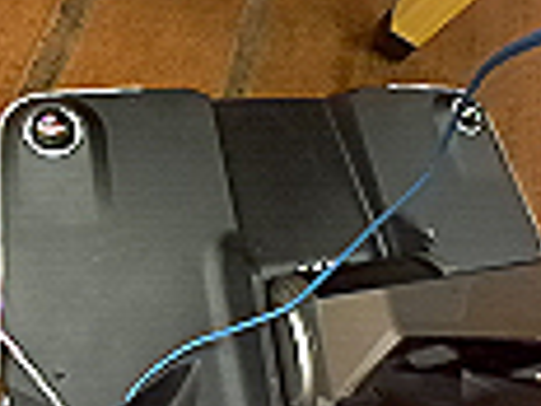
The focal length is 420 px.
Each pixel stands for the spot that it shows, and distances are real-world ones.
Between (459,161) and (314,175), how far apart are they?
21.1cm

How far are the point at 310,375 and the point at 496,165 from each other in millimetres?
446

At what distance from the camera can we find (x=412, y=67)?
1006mm

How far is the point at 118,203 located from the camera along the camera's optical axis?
0.42 m

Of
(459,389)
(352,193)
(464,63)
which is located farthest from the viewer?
(464,63)

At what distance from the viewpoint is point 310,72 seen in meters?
0.90

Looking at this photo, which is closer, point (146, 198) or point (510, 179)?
point (146, 198)

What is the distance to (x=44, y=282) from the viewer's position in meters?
0.38

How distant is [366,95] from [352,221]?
0.18 meters

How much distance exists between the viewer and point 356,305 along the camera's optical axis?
30.9cm

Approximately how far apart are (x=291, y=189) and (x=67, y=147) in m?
0.26

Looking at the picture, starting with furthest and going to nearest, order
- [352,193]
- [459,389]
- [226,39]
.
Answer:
[226,39] → [352,193] → [459,389]

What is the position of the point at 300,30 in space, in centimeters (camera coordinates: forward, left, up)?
(92.5, -6.6, 37.8)

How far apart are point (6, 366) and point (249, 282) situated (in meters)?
0.22

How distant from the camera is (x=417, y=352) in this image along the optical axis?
0.960 feet

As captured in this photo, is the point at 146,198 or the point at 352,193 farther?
the point at 352,193

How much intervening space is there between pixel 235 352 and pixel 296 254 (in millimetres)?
143

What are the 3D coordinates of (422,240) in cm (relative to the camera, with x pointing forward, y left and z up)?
(52.6, -18.5, -4.6)

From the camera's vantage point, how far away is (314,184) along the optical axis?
0.54 m

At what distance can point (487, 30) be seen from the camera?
1029 millimetres

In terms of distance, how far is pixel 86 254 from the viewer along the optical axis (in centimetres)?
40.0

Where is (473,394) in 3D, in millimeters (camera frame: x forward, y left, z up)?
(246, -116, -109)
